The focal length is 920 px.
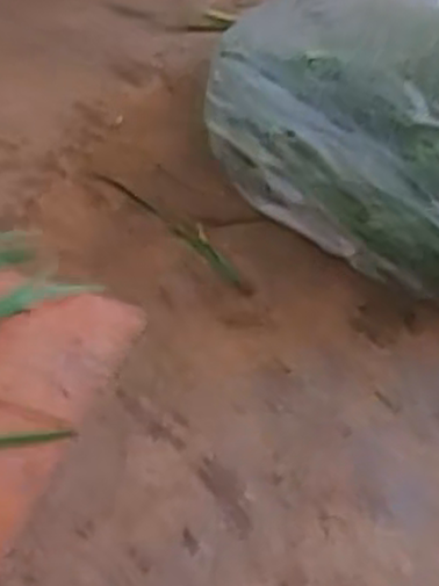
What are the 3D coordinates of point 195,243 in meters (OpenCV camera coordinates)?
(-0.024, -0.051, 0.961)

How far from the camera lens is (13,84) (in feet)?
3.588

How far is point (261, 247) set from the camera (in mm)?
961

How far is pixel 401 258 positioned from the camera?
0.887m

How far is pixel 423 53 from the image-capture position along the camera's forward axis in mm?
868

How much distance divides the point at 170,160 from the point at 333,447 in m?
0.395

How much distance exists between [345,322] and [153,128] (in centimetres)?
33.7

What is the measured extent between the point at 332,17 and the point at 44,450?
606mm

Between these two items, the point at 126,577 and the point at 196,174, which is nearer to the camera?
the point at 126,577

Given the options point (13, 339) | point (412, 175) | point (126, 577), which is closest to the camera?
point (13, 339)

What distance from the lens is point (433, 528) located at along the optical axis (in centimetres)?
75.5

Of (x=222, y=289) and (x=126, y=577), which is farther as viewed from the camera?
(x=222, y=289)

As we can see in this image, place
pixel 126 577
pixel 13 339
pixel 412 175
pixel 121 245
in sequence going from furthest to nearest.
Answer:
pixel 121 245 > pixel 412 175 > pixel 126 577 > pixel 13 339

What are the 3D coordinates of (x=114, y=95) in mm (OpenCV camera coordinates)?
(-121, -229, 1101)

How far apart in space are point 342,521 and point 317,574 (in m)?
0.049

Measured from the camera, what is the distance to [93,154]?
103.3 centimetres

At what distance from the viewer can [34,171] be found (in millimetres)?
1005

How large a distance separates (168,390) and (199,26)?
54.3cm

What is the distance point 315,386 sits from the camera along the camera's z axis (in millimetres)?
845

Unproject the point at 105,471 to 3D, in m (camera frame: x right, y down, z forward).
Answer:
(-0.098, 0.153, 0.788)

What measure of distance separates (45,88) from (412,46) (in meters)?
0.439

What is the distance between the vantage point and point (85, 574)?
72.2cm

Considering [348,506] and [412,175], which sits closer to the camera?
[348,506]
